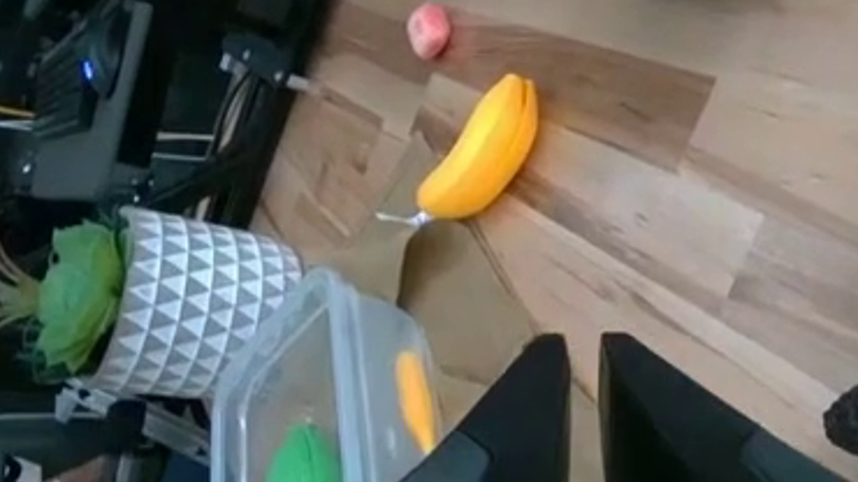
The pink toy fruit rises 1.9 cm from the work surface.
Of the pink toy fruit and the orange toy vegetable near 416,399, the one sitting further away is the pink toy fruit.
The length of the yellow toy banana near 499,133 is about 8.6 cm.
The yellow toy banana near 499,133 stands 2.7 cm high.
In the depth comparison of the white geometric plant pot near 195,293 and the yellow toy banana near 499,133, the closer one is the yellow toy banana.
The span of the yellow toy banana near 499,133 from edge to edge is 3.4 cm.
